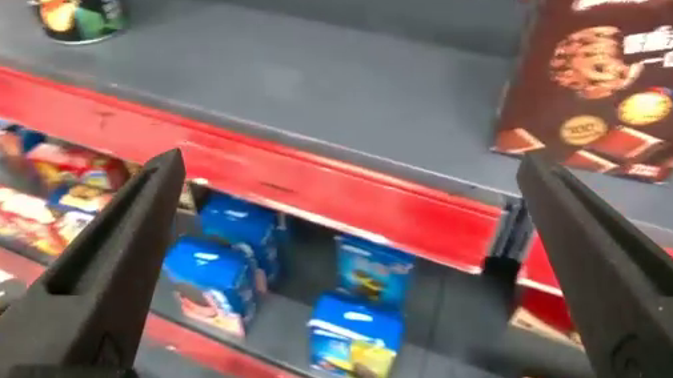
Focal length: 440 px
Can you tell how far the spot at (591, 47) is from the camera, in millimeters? About 211 mm
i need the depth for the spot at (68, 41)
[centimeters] About 33 cm
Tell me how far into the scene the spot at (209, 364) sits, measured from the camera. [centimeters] About 65 cm
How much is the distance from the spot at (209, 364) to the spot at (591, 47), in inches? About 25 in
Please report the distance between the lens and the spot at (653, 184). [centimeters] About 25 cm
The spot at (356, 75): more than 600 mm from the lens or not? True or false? False
